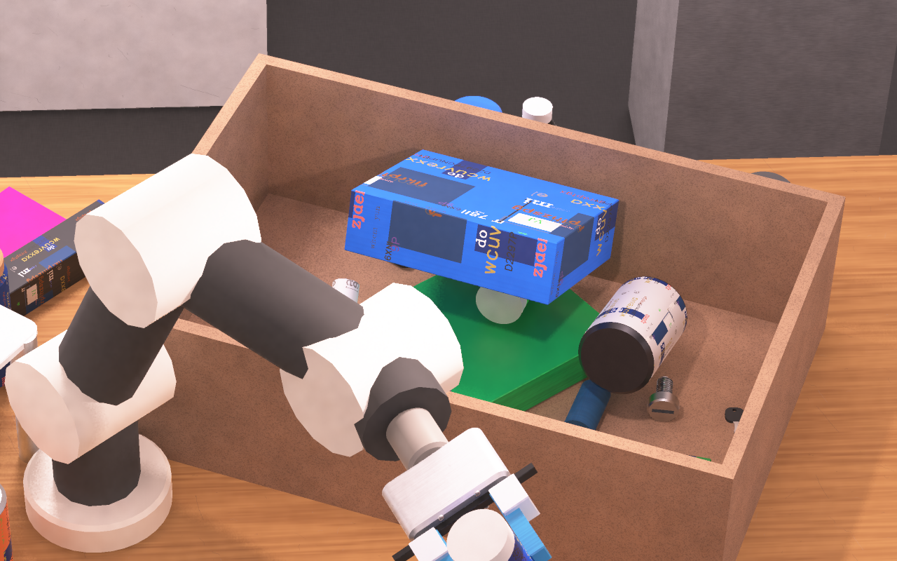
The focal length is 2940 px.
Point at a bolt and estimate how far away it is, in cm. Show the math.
Pixel: (663, 401)
Edges: (663, 376), (663, 421)
Span in pixels = 421 − 376 = 45 px
Real span ≈ 4.4 cm
Distance from the camera = focal length × real span ÷ span in pixels = 2940 × 4.4 ÷ 45 = 287.5 cm
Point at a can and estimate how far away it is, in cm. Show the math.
Pixel: (633, 335)
Edges: (601, 312), (664, 357)
Span in pixels = √((664 − 601)² + (357 − 312)²) = 77 px
Real span ≈ 7.2 cm
Distance from the camera = focal length × real span ÷ span in pixels = 2940 × 7.2 ÷ 77 = 274.9 cm
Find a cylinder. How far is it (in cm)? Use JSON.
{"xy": [588, 406], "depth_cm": 275.8}
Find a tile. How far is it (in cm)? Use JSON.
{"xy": [22, 220], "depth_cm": 297.8}
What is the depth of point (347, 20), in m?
4.500
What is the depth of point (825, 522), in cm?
270.0
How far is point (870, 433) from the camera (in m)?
2.788
